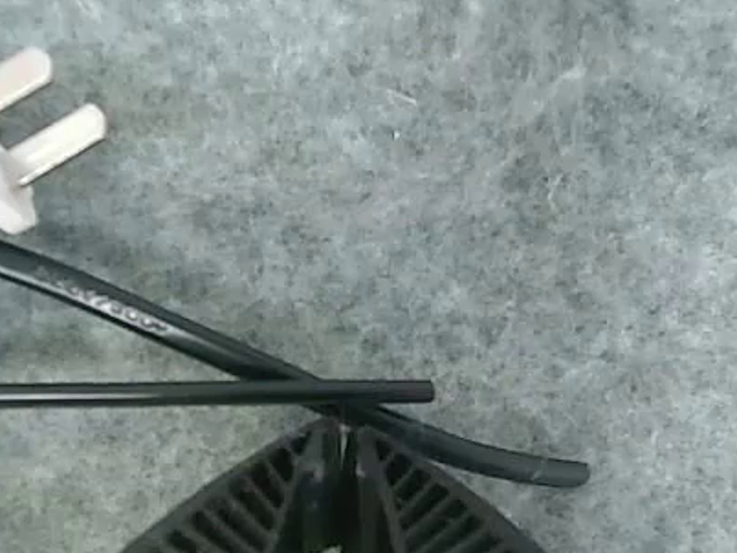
### Depth reading at the point at (708,173)?
Options: 20.8 centimetres | 14.7 centimetres
14.7 centimetres

### How far is the point at (211,249) from me, looking through this camera?
Options: 22.9 centimetres | 8.2 centimetres | 38.2 centimetres | 13.7 centimetres
13.7 centimetres

### please estimate depth for the point at (442,81)
Options: 1.6 centimetres | 14.4 centimetres | 7.0 centimetres | 3.4 centimetres
14.4 centimetres

